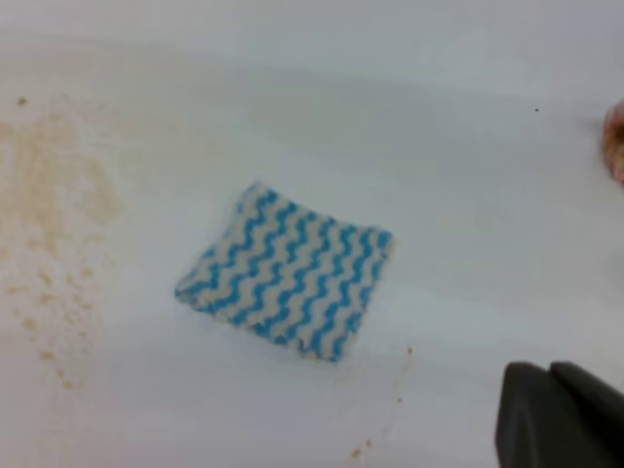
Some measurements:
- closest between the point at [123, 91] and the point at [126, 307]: the point at [126, 307]
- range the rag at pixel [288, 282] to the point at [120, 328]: 9.3 centimeters
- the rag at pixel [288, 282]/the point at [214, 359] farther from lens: the rag at pixel [288, 282]
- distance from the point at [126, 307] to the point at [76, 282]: 3.4 centimeters
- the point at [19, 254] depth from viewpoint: 33.1 centimeters
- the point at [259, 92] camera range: 50.8 centimeters
